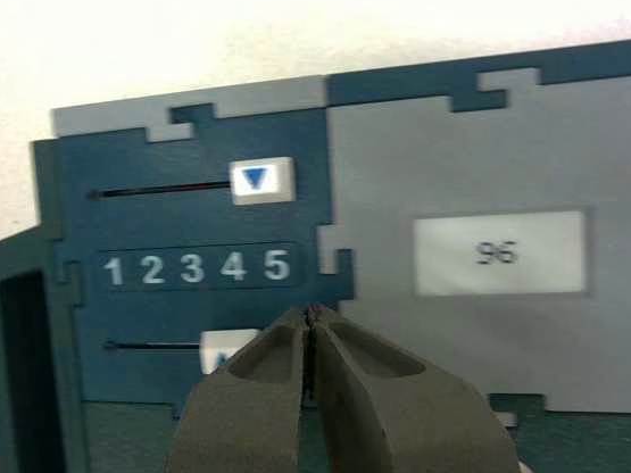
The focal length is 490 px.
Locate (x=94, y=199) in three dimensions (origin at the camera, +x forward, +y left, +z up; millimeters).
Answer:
(167, 79, 13)

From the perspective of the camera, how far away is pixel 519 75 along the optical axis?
0.15 meters

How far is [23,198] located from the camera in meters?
0.26

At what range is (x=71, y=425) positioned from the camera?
0.583ft

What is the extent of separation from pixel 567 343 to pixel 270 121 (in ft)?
0.38

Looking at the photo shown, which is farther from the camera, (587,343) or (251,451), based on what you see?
(587,343)

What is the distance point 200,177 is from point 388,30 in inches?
4.95

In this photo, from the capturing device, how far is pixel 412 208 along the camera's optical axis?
15.5cm

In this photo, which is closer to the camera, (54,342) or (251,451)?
(251,451)

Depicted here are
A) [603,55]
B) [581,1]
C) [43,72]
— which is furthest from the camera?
[43,72]

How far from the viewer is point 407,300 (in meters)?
0.16

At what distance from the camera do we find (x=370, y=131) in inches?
6.04

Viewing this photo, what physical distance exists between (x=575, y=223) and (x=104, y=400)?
171 millimetres

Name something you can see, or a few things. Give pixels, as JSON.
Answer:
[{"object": "bottom slider", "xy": [221, 350]}]

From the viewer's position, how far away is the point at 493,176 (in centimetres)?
15.1

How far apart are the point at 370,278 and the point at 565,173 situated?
6.5 centimetres

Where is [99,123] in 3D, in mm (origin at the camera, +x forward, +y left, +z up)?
(164, 76, 40)

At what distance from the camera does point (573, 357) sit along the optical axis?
0.500 feet
